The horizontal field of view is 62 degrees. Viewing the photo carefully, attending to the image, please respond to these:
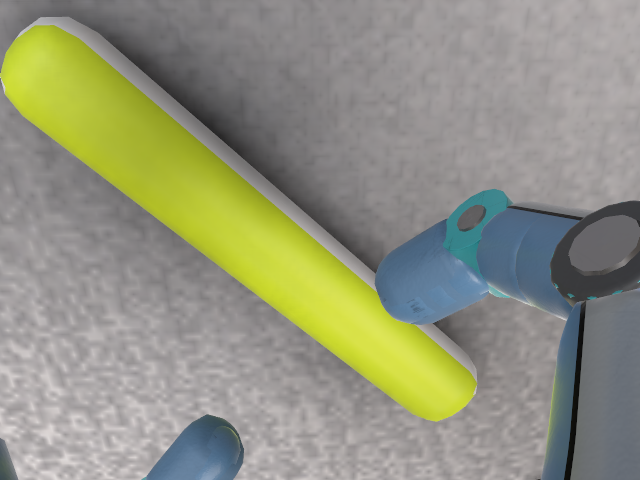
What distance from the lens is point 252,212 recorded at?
0.460 ft

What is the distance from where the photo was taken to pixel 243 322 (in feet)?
0.603

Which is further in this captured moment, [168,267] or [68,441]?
[68,441]

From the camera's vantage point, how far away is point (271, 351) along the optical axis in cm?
19.0

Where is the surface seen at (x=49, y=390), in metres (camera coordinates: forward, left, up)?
(0.194, 0.098, -0.055)

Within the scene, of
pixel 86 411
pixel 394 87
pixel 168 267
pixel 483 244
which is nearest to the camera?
pixel 483 244

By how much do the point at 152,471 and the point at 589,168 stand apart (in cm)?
14.7

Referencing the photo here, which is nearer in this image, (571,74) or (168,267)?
(571,74)

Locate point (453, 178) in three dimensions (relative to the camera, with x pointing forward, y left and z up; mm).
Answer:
(163, -41, 19)

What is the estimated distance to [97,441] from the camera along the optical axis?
0.206 meters

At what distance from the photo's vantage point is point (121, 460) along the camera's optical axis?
211 millimetres

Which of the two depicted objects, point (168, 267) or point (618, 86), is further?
point (168, 267)

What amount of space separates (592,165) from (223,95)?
0.112 meters

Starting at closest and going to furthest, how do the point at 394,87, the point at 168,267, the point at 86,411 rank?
the point at 394,87 < the point at 168,267 < the point at 86,411

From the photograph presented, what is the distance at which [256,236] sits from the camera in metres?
0.142

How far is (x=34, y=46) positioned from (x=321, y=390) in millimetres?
142

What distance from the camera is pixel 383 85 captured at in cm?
15.0

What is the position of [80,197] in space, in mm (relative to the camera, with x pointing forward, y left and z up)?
(161, 72, 13)

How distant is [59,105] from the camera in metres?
0.124

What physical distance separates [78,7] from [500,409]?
0.639 feet

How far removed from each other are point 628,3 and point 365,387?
5.76 inches

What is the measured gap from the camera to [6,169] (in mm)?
156

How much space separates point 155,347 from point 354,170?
94mm
